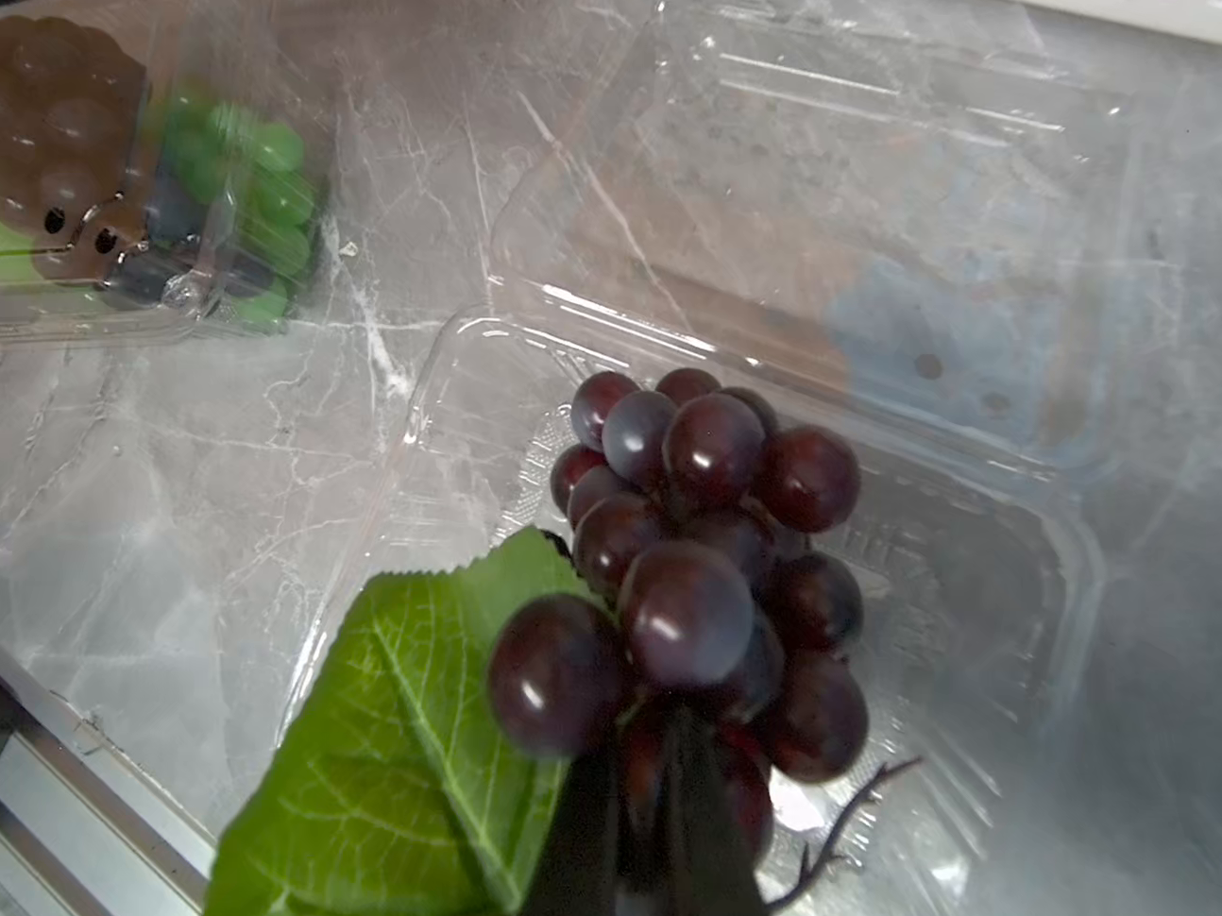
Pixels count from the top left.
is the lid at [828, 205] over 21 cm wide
no
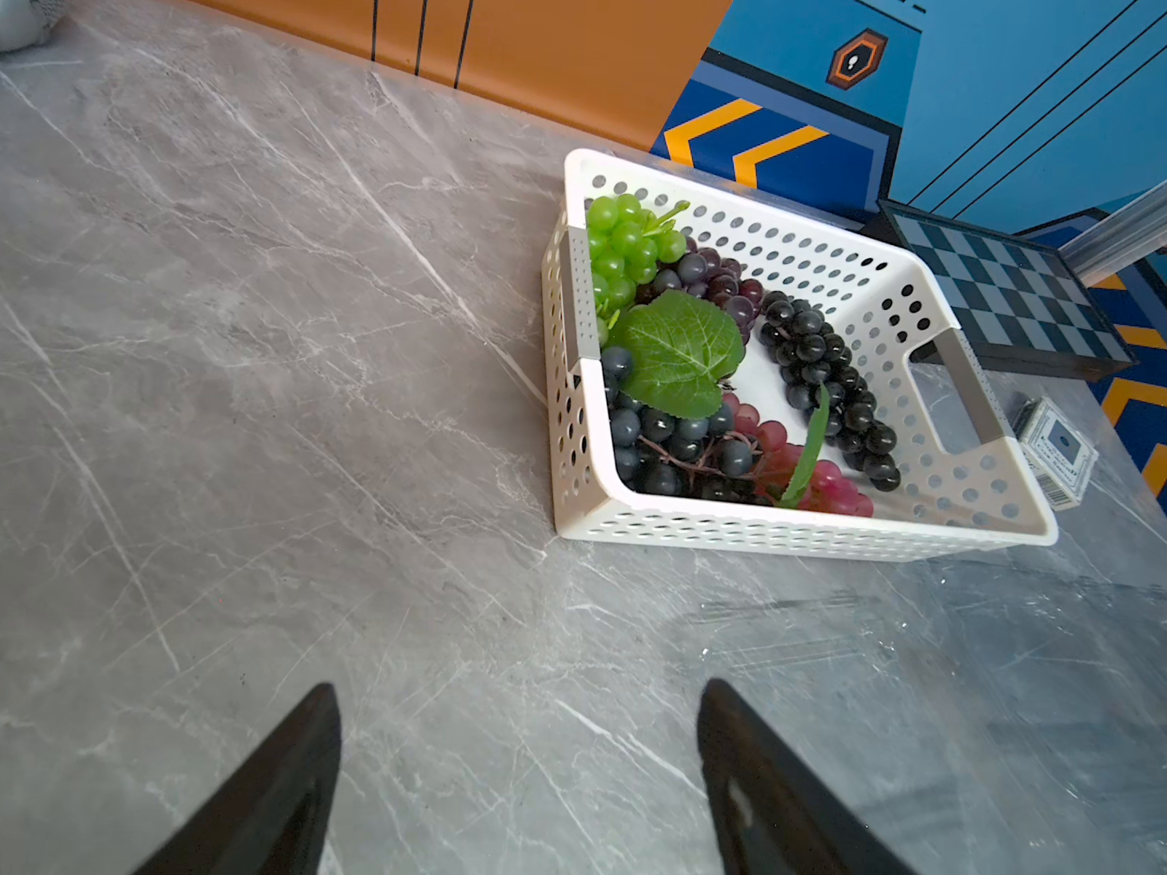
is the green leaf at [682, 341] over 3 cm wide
yes
